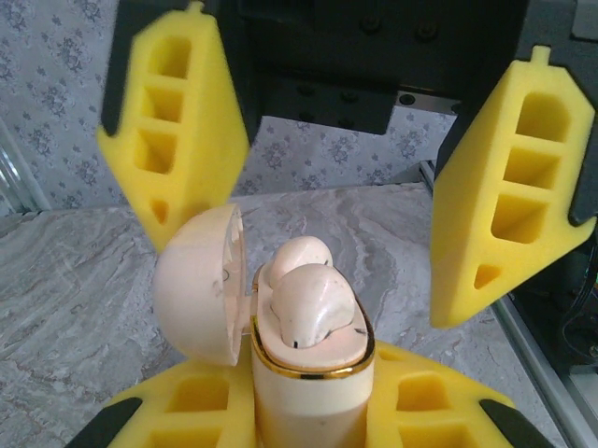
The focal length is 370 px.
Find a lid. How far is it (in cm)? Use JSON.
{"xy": [200, 302], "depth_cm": 5.7}
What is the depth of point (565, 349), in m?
0.299
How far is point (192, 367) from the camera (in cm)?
7.0
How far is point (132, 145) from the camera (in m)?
0.081
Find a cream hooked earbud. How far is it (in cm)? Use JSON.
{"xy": [314, 303], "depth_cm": 5.8}
